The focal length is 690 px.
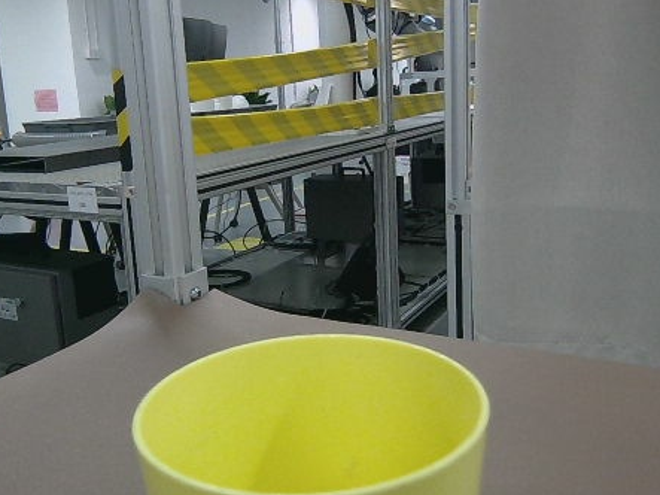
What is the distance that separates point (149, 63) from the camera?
0.45 metres

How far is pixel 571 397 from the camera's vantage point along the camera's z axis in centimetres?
34.7

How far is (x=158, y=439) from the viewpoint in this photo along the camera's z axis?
0.14m

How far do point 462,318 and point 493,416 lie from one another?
741 millimetres

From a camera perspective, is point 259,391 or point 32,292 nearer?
point 259,391

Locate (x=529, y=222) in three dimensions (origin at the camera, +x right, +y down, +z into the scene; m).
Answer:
(0.280, -0.035, 0.965)

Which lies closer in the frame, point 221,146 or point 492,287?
point 492,287

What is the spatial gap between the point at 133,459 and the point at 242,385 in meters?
0.18

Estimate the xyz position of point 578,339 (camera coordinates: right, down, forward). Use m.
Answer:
(0.351, 0.129, 0.977)

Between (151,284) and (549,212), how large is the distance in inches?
25.12

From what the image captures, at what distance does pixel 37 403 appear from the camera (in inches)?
14.75

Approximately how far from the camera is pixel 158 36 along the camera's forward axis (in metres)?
0.45

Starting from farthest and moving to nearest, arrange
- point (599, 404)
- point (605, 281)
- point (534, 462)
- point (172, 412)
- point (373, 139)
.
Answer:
point (373, 139)
point (605, 281)
point (599, 404)
point (534, 462)
point (172, 412)

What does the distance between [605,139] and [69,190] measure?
1.03 meters

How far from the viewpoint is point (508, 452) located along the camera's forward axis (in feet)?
0.99

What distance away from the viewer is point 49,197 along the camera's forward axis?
4.762 ft

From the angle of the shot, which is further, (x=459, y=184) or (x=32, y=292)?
(x=32, y=292)

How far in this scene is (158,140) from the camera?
17.95 inches

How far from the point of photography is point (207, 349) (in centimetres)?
42.8

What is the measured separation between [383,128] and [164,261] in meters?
1.92

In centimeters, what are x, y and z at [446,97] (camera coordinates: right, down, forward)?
(16.9, -21.8, 99.4)

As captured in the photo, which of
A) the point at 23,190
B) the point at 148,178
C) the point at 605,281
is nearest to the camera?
the point at 148,178

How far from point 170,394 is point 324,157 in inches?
70.81
